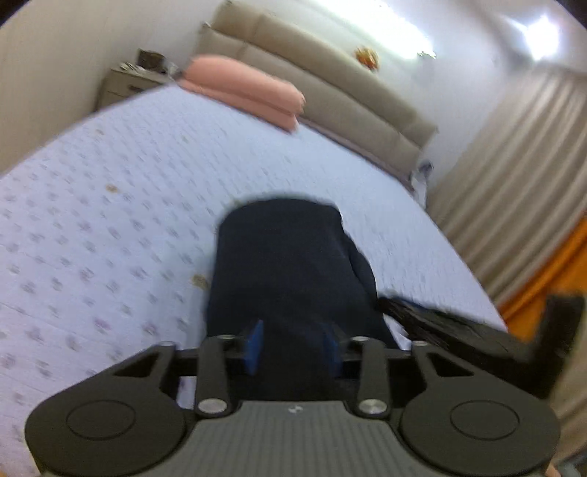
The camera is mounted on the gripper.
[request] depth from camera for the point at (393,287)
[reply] 59.5 centimeters
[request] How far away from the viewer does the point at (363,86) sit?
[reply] 166.1 centimeters
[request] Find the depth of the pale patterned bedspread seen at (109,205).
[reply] 32.9 centimeters
